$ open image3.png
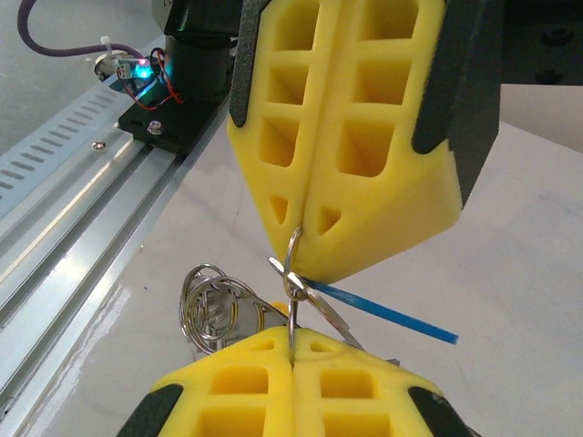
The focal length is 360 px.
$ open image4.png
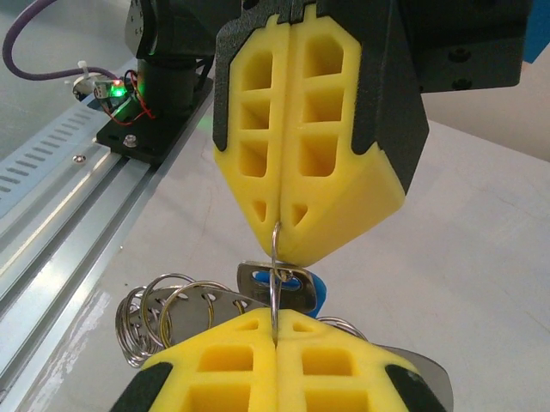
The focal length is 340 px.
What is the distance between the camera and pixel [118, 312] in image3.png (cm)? 22.0 cm
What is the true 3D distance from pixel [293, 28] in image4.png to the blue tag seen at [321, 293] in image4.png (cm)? 7.7 cm
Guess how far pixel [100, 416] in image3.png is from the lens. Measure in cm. 18.4 cm
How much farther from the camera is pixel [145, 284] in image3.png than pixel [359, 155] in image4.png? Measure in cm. 16.1 cm
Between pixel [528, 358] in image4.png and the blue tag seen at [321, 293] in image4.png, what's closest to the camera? The blue tag seen at [321, 293] in image4.png
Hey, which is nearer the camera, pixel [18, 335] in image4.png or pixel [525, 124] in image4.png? Pixel [18, 335] in image4.png
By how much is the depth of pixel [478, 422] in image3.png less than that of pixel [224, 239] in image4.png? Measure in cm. 6.1 cm
